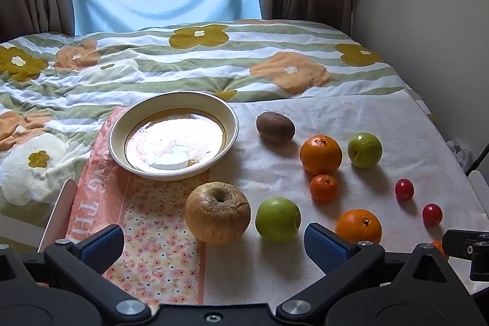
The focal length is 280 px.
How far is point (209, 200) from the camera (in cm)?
29.2
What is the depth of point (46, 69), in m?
1.06
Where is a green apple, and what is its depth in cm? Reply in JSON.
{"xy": [279, 216], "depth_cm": 29.0}
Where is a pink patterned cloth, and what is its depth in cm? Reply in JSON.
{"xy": [159, 267], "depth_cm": 30.2}
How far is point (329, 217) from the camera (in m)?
0.33
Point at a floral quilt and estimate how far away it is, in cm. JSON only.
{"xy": [27, 104], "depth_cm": 90.6}
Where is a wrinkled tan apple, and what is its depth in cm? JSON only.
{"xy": [218, 211], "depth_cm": 28.2}
